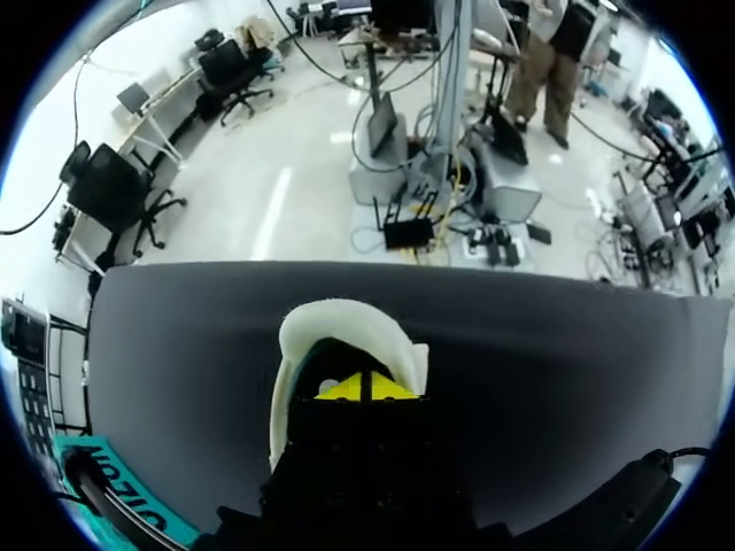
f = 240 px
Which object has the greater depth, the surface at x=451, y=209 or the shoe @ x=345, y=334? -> surface at x=451, y=209
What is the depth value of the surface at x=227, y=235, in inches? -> 48.1
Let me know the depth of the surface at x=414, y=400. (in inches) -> 3.5
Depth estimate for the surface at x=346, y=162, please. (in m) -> 1.295
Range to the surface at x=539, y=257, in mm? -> 955
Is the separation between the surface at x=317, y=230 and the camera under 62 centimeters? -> no
